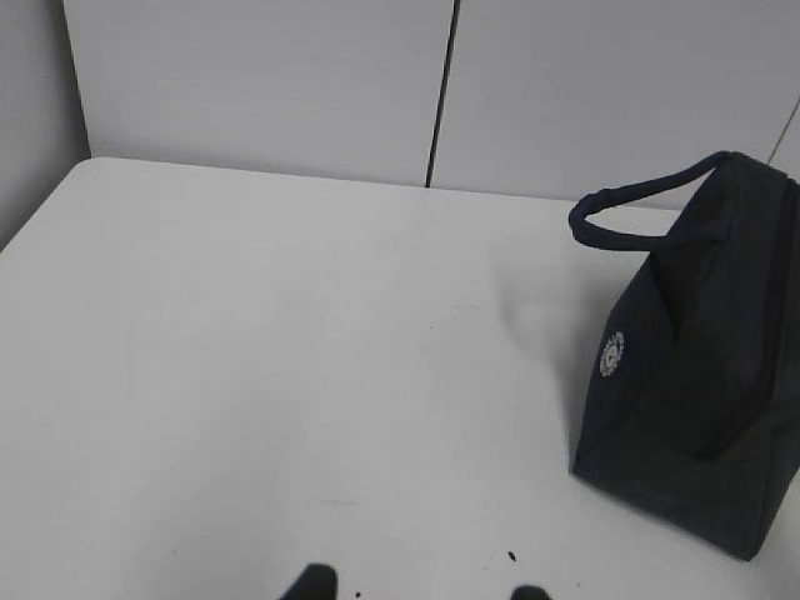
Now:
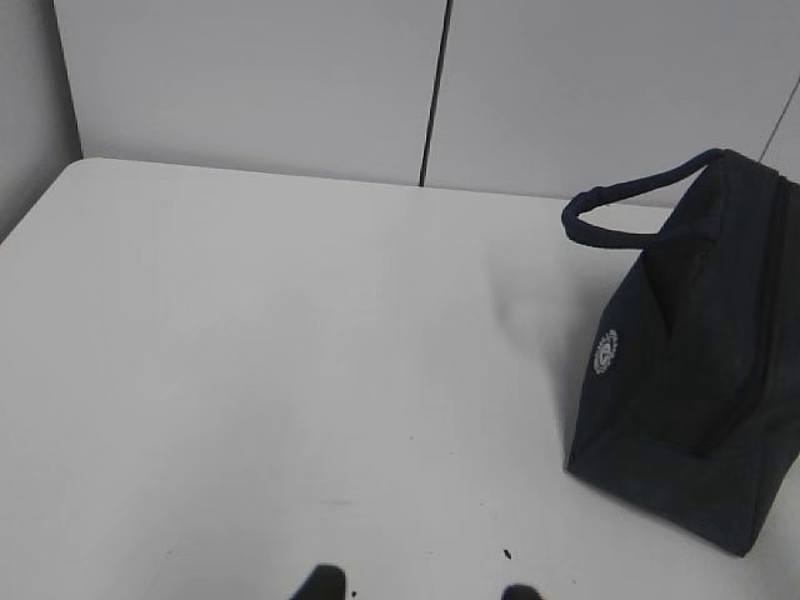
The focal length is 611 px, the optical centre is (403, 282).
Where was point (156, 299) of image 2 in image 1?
[162, 297]
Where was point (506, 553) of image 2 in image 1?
[511, 555]
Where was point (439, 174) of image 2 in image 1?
[445, 175]
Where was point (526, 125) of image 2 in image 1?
[533, 127]
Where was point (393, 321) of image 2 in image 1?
[398, 322]
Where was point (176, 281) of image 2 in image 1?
[182, 280]
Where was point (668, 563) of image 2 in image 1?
[673, 566]
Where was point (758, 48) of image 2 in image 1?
[766, 50]
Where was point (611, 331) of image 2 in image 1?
[618, 334]
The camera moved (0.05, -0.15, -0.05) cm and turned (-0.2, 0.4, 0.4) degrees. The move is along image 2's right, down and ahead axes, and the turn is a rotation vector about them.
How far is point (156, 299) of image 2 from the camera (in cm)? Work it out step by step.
Same point in image 1: (162, 297)
Lens distortion: small
Without the rotation = (162, 297) rotated by (0.2, -0.4, -0.4) degrees = (157, 297)
Parallax in y = 297 - 299 = -2 px, too small to triangulate
Estimated depth: about 48.2 cm
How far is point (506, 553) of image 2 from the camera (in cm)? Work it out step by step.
Same point in image 1: (511, 555)
Lens distortion: small
Without the rotation = (511, 555) rotated by (0.2, -0.4, -0.4) degrees = (508, 551)
Parallax in x = 508 - 506 = 2 px, too small to triangulate
Estimated depth: about 36.8 cm
